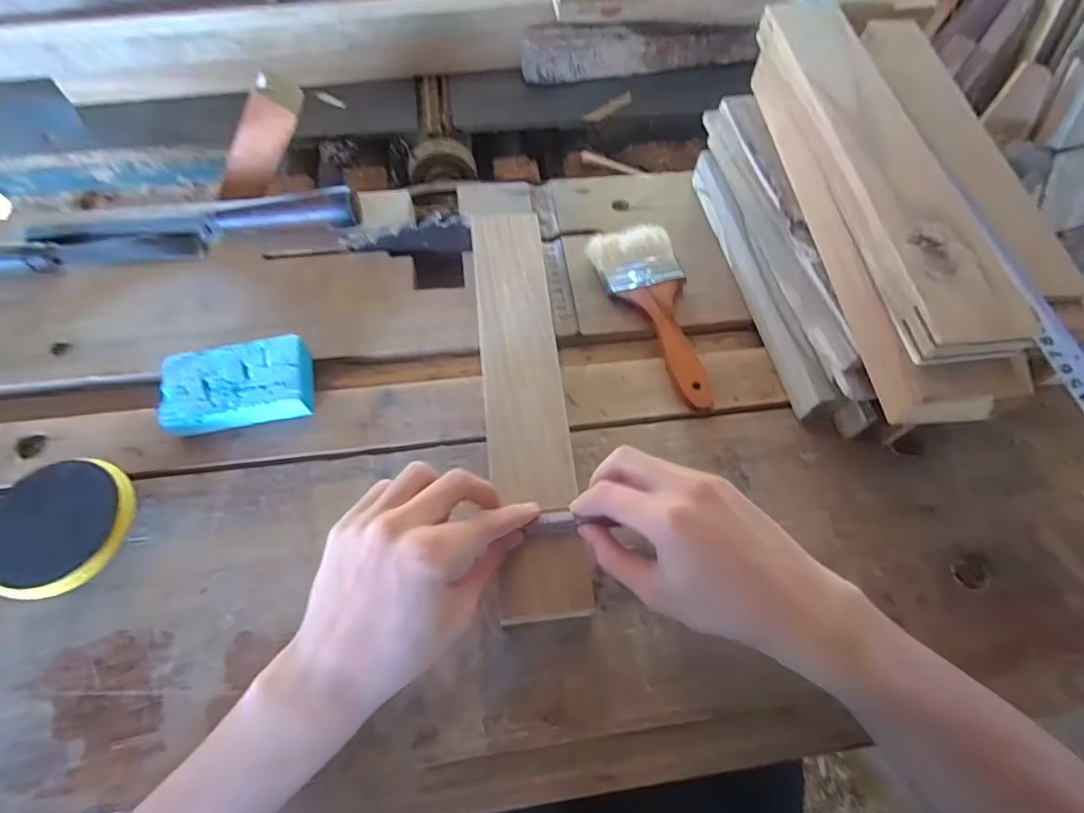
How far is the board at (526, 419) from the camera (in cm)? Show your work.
Edges: (516, 213), (547, 620)
Real size across the view ≈ 30.6 cm
Size in the image = √((547 - 516)² + (620 - 213)²) = 408 px
Focal length ≈ 550 px
Depth = focal length × real size / size in the image = 550 × 30.6 / 408 = 41.2 cm
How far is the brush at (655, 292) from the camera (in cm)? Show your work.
Edges: (612, 232), (711, 408)
Real size across the view ≈ 17.3 cm
Size in the image = √((711 - 612)² + (408 - 232)²) = 202 px
Depth = focal length × real size / size in the image = 550 × 17.3 / 202 = 47.1 cm
